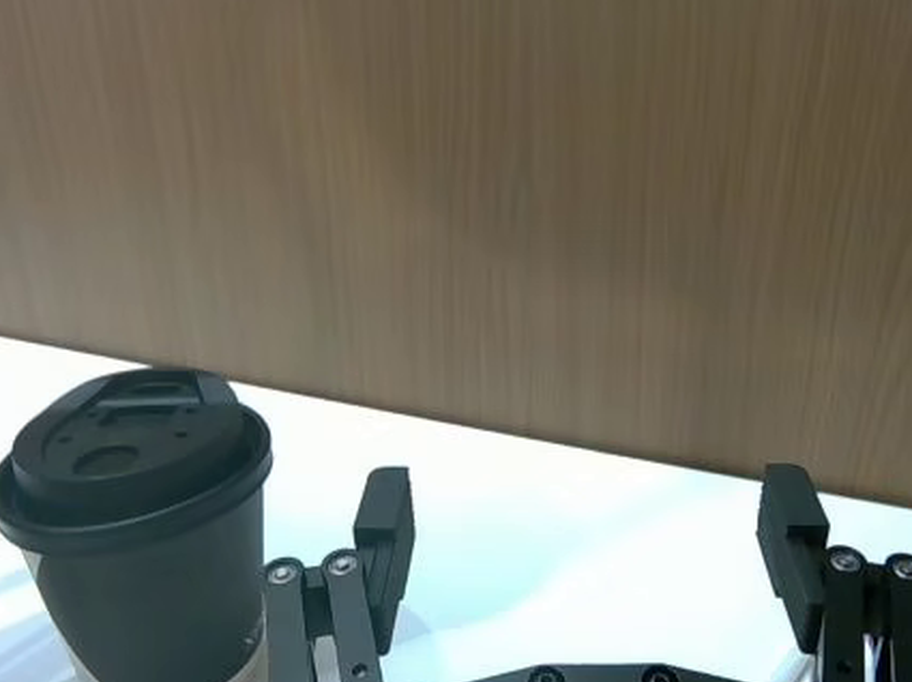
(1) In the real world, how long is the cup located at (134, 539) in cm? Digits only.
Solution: 12
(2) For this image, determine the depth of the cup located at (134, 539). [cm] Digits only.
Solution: 25
